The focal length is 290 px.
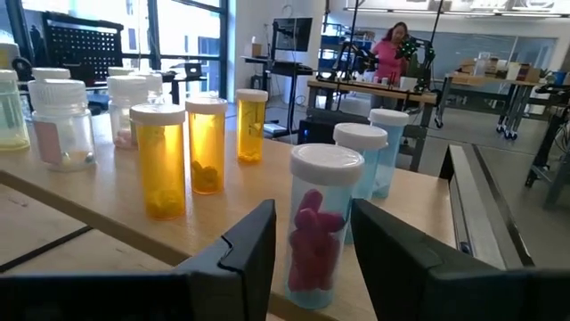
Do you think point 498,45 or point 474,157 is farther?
point 498,45

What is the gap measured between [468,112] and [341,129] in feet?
18.731

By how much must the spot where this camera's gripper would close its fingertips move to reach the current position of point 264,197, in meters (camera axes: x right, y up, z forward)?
(-0.028, -0.007, 0.091)

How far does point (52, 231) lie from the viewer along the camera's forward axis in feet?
1.198

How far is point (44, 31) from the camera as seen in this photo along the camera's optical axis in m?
1.653

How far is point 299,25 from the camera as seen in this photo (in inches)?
121.94

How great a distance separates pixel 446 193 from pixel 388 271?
0.599 feet

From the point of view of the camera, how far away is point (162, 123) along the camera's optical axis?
14.2 centimetres

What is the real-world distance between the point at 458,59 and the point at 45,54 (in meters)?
5.330

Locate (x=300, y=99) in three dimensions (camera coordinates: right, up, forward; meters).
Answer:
(0.133, 0.798, 3.814)

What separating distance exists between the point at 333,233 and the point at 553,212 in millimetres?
3367

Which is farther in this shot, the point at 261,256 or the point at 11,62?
the point at 11,62

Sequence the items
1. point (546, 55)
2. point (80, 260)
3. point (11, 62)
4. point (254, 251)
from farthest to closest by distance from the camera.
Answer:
point (546, 55) → point (11, 62) → point (80, 260) → point (254, 251)

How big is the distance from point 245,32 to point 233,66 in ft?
1.939

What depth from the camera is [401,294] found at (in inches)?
2.72

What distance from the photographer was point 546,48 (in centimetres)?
429.7

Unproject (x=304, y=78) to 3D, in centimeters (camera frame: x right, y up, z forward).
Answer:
(17.6, 104.5, 372.7)

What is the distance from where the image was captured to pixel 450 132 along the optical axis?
4558 millimetres

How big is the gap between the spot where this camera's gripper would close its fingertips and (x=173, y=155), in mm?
87

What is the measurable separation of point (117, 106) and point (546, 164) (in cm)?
383.5

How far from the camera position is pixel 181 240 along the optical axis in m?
0.147

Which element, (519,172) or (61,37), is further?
(519,172)

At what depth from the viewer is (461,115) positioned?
16.274ft

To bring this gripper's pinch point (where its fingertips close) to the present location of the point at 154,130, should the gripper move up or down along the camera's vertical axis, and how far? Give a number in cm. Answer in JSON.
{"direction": "up", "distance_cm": 3.3}

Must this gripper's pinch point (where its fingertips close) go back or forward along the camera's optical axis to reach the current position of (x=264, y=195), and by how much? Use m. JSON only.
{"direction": "forward", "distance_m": 0.094}

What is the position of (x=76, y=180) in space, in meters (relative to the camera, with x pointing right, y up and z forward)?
(-0.147, -0.014, 0.196)

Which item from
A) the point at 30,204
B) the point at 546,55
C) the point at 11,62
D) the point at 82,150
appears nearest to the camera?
the point at 82,150
